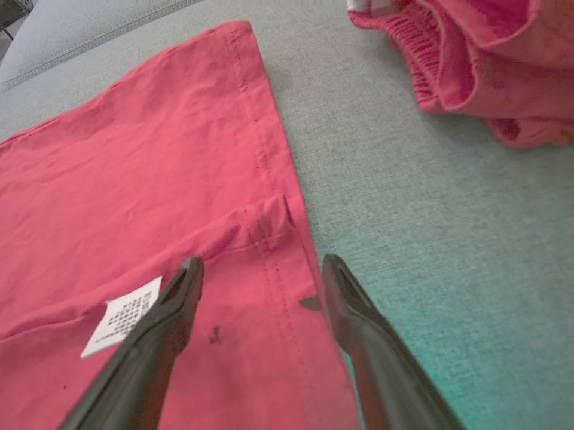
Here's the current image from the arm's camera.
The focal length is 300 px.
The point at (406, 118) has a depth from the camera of 14.7 cm.
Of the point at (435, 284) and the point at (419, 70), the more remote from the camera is the point at (419, 70).
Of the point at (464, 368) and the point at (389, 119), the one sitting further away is the point at (389, 119).
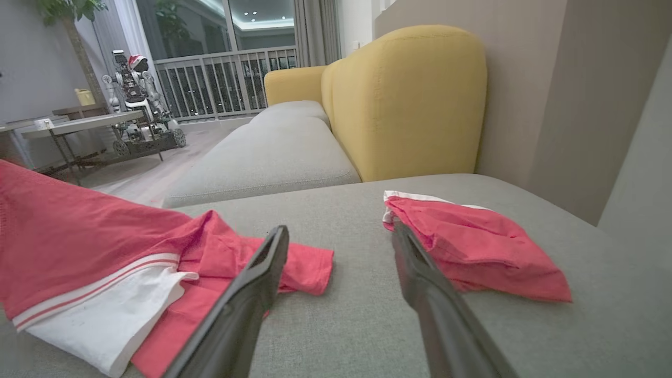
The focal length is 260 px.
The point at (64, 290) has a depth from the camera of 26.3 cm.
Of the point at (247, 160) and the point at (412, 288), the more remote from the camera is the point at (247, 160).
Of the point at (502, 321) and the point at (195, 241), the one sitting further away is the point at (195, 241).
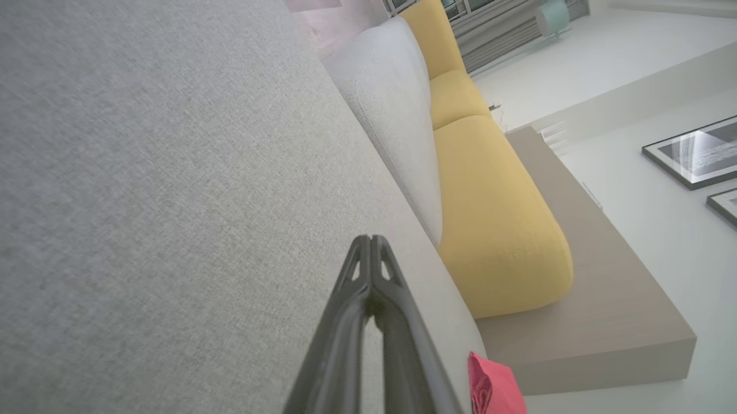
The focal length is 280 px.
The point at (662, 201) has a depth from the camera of 120.5 cm.
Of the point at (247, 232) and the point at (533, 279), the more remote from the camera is the point at (533, 279).
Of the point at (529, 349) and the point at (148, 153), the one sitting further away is the point at (529, 349).
